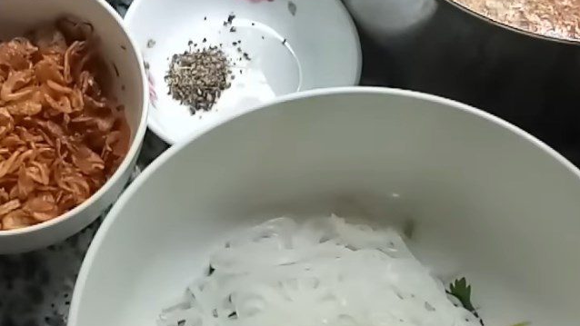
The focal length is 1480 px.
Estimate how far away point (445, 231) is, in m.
0.54
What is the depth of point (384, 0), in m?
0.52
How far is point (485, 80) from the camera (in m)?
0.52
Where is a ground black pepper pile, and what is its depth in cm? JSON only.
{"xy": [198, 77], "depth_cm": 56.0}
